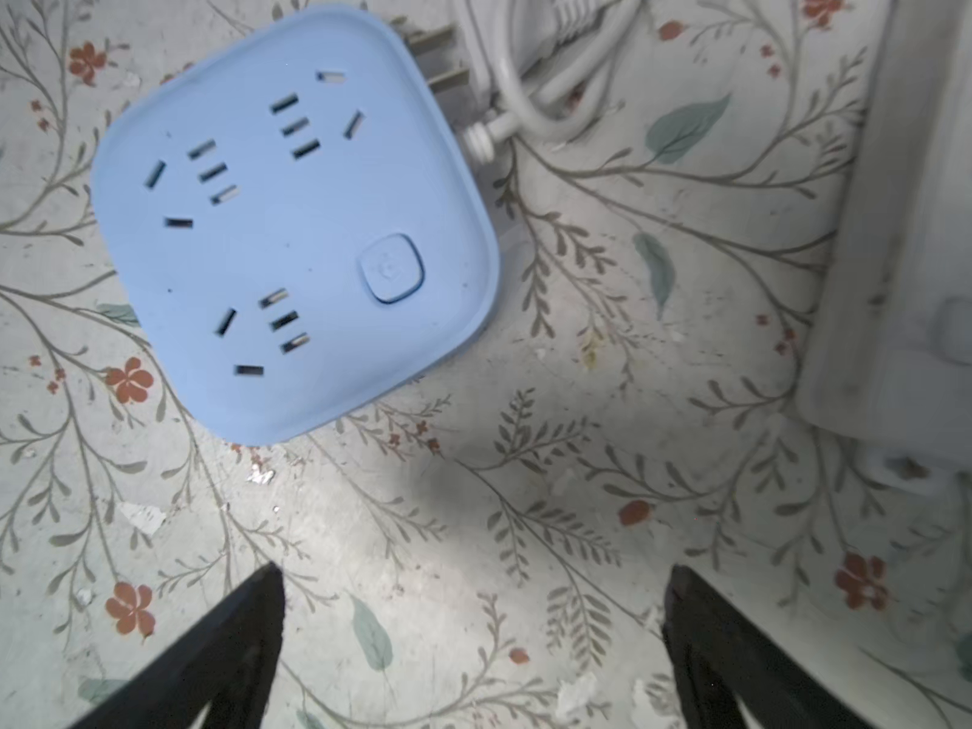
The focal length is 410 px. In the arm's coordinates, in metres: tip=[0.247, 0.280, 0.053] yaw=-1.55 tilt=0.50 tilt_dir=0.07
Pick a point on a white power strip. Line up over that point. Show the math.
White power strip: at (925, 253)
Spot straight below the gripper: (475, 516)
Error right in the picture ≈ 0.120 m
Error up in the picture ≈ 0.076 m
Picture right, in the arm's axes = (cos(yaw), sin(yaw)) = (cos(-1.55), sin(-1.55)) = (0.021, -1.000)
Picture up, in the arm's axes = (-sin(yaw), cos(yaw)) = (1.000, 0.021)
Move = error right * picture right + error up * picture up = 0.120 * (0.021, -1.000) + 0.076 * (1.000, 0.021) = (0.079, -0.118) m
New position = tip + move = (0.247, 0.280) + (0.079, -0.118) = (0.326, 0.162) m
Distance to move = sqrt(0.079^2 + (-0.118)^2) = 0.142 m
Lined up to begin with (within 0.02 m)? 0.142 >= 0.02, so no
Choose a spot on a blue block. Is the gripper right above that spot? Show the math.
Blue block: at (293, 232)
Spot straight below the gripper: (475, 516)
Error right in the picture ≈ -0.048 m
Error up in the picture ≈ 0.082 m
Picture right, in the arm's axes = (cos(yaw), sin(yaw)) = (cos(-1.55), sin(-1.55)) = (0.021, -1.000)
Picture up, in the arm's axes = (-sin(yaw), cos(yaw)) = (1.000, 0.021)
Move = error right * picture right + error up * picture up = -0.048 * (0.021, -1.000) + 0.082 * (1.000, 0.021) = (0.081, 0.050) m
New position = tip + move = (0.247, 0.280) + (0.081, 0.050) = (0.328, 0.330) m
Distance to move = sqrt(0.081^2 + 0.050^2) = 0.095 m
Lined up (within 0.02 m)? 0.095 >= 0.02, so no
